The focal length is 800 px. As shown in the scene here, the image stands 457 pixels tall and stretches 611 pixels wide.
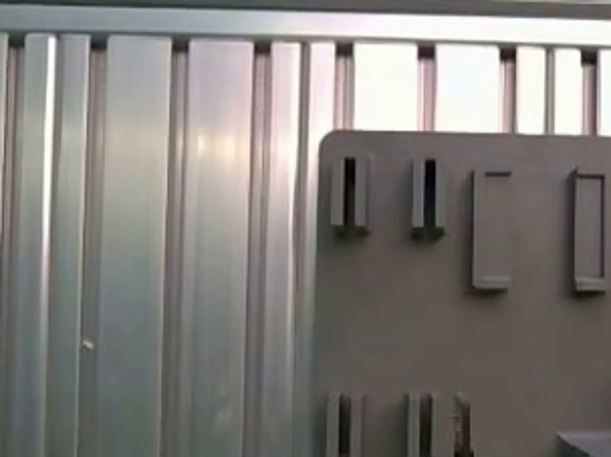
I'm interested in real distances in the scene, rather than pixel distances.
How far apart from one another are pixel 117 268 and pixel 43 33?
0.391ft

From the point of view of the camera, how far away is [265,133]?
39.6 cm

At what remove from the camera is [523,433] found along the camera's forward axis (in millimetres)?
356

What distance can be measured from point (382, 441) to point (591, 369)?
104 millimetres

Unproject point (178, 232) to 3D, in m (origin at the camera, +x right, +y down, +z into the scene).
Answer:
(-0.059, 0.003, 0.393)

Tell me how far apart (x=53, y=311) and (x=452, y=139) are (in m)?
0.205

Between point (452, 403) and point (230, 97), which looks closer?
point (452, 403)

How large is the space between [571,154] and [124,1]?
22.7 centimetres

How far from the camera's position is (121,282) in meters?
0.392

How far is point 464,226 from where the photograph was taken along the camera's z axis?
0.371m

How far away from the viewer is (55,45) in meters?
0.414

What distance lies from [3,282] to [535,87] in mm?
271

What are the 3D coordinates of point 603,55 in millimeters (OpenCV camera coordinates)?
(144, -84, 383)

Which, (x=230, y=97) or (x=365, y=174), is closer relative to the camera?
(x=365, y=174)

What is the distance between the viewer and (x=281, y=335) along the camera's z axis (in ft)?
1.247

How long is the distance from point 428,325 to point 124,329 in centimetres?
14.4

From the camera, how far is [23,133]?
0.408 meters

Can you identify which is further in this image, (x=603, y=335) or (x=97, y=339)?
(x=97, y=339)

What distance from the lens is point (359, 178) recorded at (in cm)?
35.9

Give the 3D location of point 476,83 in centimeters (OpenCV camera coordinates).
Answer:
(8.2, -6.9, 38.8)

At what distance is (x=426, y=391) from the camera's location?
1.187 feet
